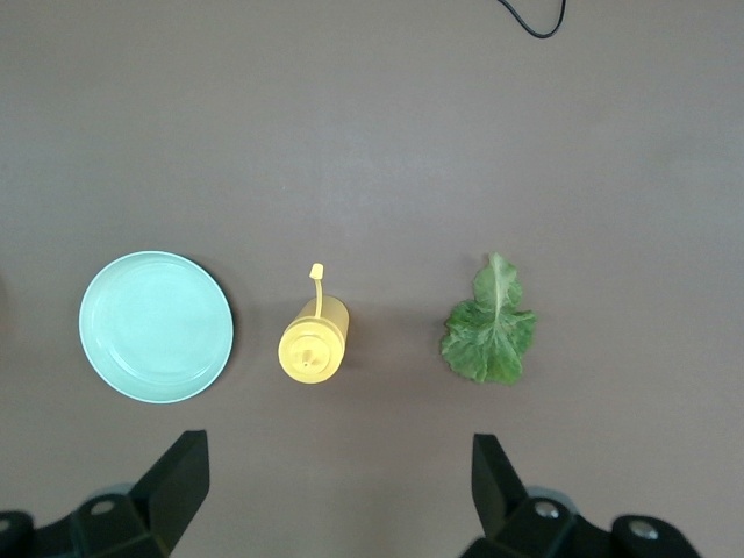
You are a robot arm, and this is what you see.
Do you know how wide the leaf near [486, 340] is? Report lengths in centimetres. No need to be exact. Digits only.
11

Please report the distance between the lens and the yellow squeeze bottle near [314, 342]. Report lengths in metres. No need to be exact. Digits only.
0.43

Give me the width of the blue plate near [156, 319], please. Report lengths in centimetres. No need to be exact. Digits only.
20

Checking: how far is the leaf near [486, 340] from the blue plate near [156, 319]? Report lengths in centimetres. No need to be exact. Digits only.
43

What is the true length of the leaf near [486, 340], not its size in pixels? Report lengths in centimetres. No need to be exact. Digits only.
16

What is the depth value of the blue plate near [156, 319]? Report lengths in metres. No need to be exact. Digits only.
0.59

